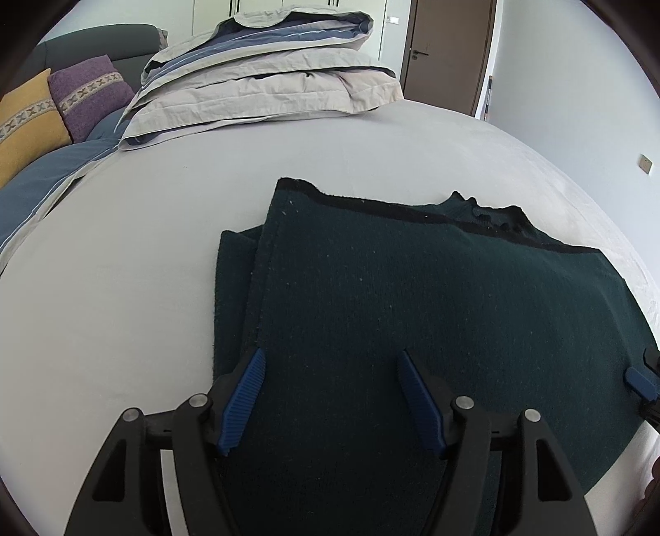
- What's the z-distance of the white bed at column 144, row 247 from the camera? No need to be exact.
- 18 centimetres.
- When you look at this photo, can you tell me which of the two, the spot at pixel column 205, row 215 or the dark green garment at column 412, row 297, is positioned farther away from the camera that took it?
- The spot at pixel column 205, row 215.
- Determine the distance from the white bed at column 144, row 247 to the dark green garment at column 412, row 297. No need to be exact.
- 22 centimetres.
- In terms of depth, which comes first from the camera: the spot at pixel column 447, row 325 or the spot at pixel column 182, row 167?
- The spot at pixel column 447, row 325.
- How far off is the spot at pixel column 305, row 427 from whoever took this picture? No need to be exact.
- 9 centimetres.
